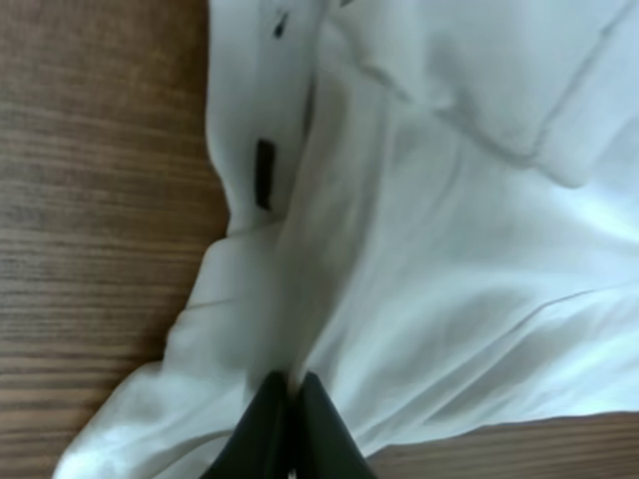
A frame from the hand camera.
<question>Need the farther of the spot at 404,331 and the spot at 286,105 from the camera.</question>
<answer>the spot at 404,331</answer>
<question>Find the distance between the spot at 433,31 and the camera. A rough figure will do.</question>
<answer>0.10 m</answer>
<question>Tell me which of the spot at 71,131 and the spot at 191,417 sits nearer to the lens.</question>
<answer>the spot at 71,131</answer>
